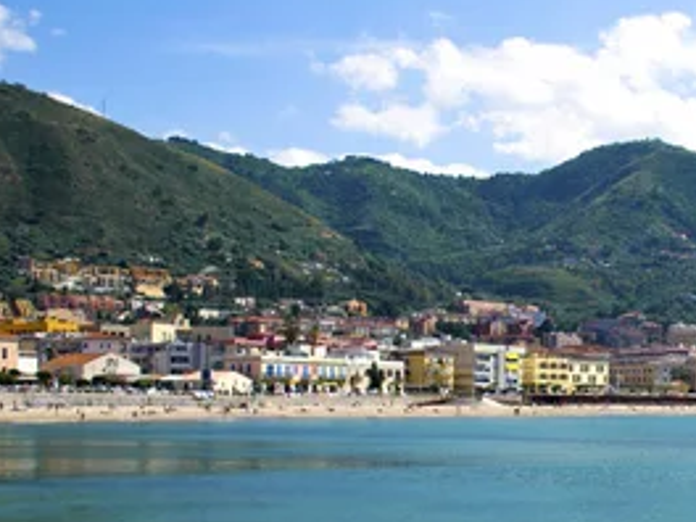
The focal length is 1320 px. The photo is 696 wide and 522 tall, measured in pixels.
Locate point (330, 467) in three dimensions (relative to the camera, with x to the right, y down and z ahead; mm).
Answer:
(-669, 8355, 53154)

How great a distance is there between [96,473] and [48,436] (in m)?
23.9

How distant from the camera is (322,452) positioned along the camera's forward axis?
6354cm

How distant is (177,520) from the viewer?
3429 cm

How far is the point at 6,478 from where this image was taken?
4495 cm

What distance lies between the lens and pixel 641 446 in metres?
72.0

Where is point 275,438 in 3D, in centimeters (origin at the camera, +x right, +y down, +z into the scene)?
(-405, 1010, 7506)

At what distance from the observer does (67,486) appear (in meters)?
42.7

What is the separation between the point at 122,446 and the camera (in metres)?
63.9

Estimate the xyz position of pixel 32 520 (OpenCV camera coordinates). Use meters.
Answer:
(-7.82, 6.52, 33.80)

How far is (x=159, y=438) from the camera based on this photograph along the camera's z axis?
7201 cm

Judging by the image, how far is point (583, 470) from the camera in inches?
2090

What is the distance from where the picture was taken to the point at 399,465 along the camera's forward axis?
55.1 m
